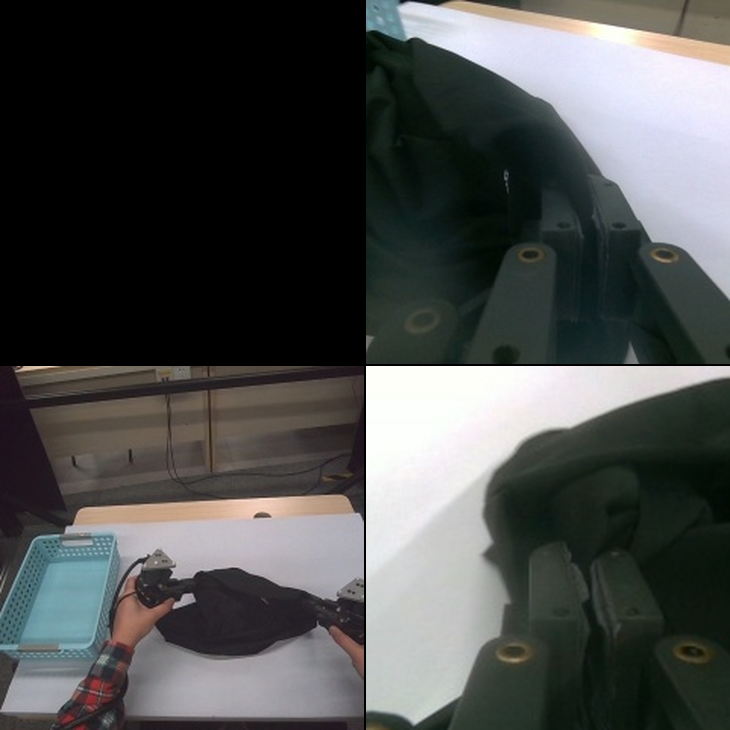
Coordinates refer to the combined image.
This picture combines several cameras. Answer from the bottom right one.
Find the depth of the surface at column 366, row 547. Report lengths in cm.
19.5 cm or so.
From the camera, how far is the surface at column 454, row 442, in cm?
24.4 cm, roughly.
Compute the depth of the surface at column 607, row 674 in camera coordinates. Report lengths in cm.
The depth is 8.1 cm.
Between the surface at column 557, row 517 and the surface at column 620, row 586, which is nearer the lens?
The surface at column 620, row 586.
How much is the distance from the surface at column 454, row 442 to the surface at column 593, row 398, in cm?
Roughly 9.6 cm.
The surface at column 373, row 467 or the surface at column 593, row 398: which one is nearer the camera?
Should be the surface at column 373, row 467.
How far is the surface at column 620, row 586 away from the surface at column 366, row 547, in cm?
~14.1 cm
